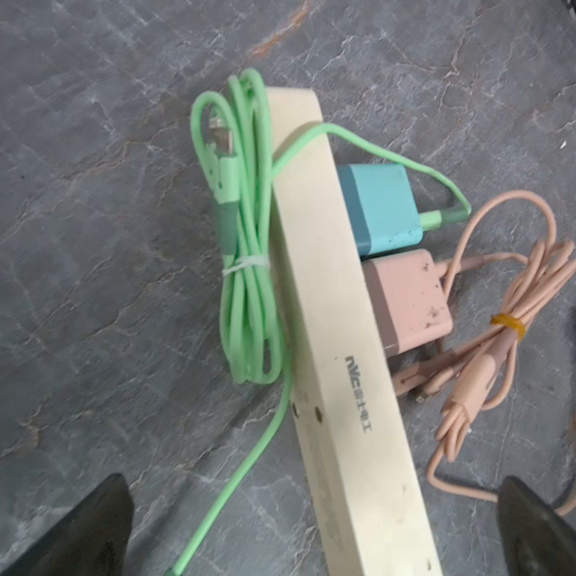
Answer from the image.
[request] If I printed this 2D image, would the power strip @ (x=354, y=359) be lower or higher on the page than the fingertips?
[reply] higher
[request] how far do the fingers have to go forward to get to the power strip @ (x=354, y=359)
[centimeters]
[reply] approx. 4.3 cm
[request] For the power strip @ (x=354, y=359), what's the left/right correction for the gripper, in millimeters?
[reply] right by 12 mm
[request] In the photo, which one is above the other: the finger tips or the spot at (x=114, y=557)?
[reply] the finger tips
